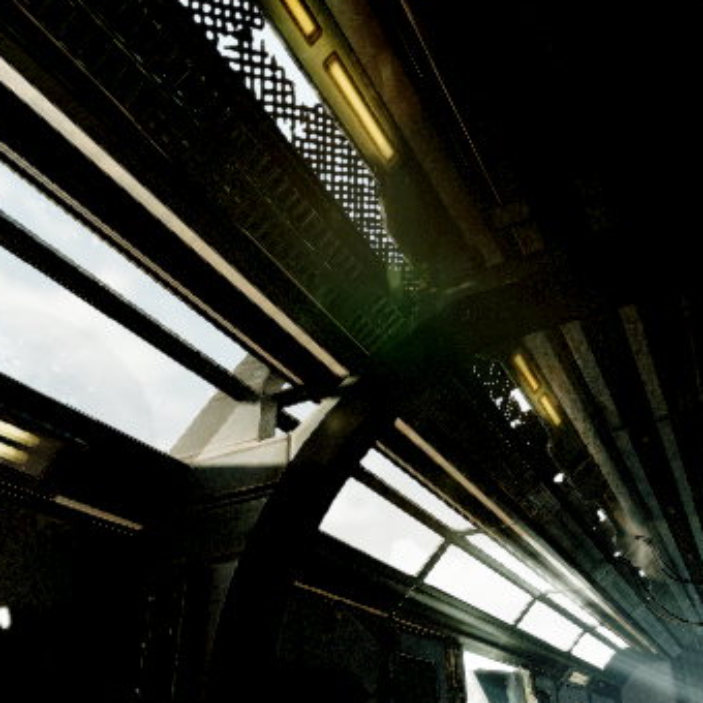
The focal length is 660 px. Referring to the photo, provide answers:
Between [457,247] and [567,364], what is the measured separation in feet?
7.26

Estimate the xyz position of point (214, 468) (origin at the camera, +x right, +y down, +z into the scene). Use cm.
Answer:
(-94, 85, 475)

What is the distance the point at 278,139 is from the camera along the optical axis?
349cm

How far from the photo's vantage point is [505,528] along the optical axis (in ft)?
24.2

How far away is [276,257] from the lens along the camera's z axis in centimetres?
385

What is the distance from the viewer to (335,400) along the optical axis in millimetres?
4476

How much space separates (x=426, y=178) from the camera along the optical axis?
4090mm

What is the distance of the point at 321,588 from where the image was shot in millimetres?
6413

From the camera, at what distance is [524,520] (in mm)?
7152

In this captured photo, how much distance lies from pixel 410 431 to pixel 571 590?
6344 mm

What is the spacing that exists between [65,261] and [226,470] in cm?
167

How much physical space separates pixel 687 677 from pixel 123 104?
2017 cm

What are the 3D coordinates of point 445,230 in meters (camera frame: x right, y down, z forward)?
(0.63, -0.74, 4.36)

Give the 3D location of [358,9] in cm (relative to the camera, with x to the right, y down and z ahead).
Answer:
(7, -153, 333)

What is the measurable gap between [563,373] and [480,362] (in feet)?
3.12

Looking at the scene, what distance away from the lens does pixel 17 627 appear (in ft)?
13.5

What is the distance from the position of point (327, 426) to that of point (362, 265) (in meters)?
1.06

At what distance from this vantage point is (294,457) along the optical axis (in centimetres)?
440
